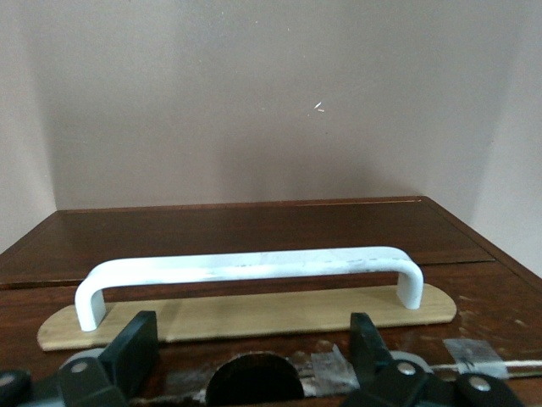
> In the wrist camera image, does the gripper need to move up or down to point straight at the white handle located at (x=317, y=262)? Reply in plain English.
Up.
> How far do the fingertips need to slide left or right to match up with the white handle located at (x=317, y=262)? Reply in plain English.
3.0 cm to the right, more or less.
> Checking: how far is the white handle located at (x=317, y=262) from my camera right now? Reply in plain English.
That's 15.1 cm.
